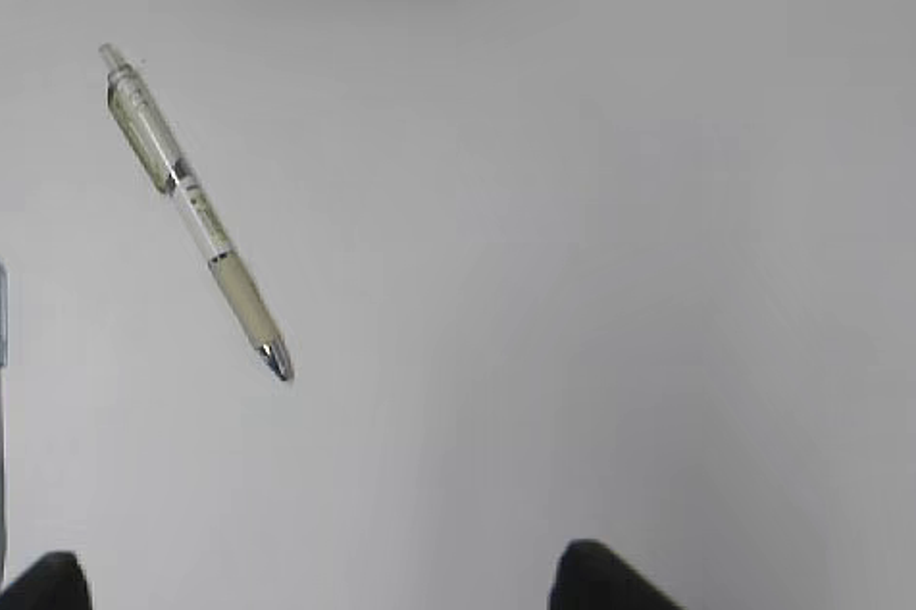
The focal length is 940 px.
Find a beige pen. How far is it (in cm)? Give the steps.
Pixel: (129, 101)
Edges: (100, 49), (289, 380)
Apparent span = sqrt((289 - 100)^2 + (380 - 49)^2) = 381 px
Actual span ≈ 14.5 cm
Depth = focal length * actual span / apparent span = 940 * 14.5 / 381 = 35.8 cm
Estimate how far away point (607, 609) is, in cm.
10.0
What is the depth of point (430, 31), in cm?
37.1
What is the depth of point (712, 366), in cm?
37.6
